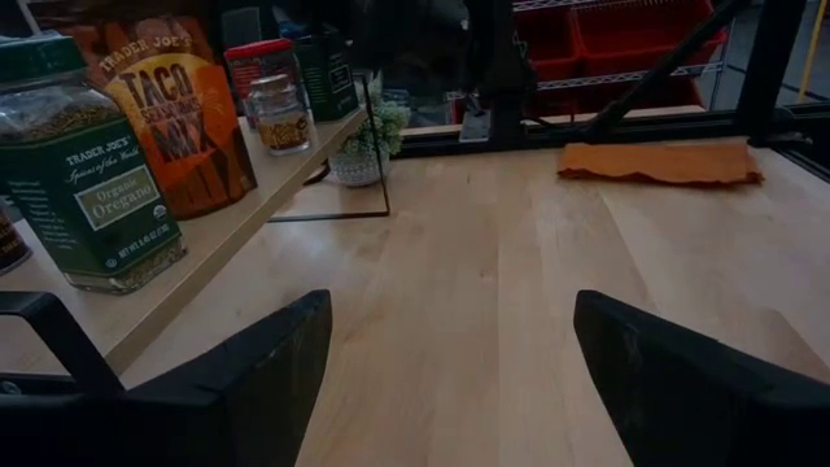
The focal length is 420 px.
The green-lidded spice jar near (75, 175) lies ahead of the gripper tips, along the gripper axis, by 6.9 centimeters.
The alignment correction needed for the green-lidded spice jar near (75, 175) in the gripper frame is 14.9 centimeters left and 2.1 centimeters up.
